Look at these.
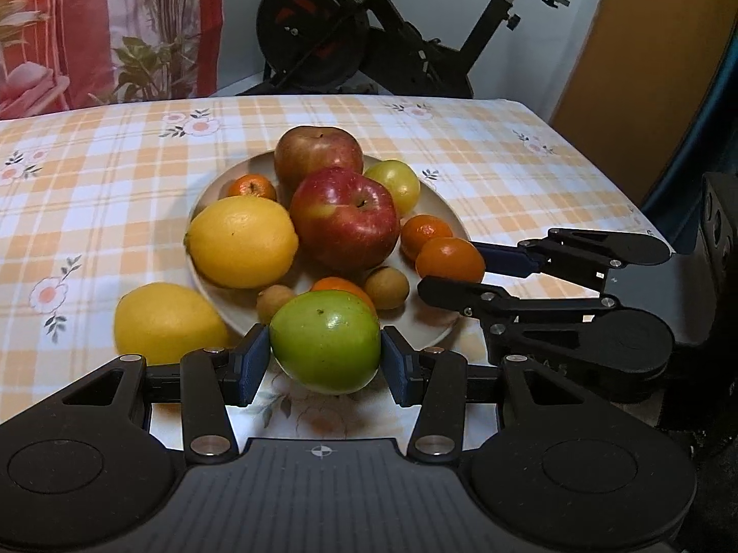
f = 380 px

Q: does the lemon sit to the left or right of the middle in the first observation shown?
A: Left.
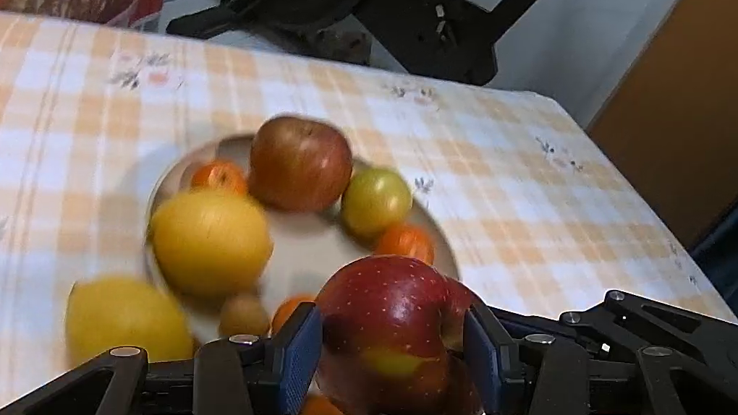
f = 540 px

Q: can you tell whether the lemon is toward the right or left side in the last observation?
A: Left.
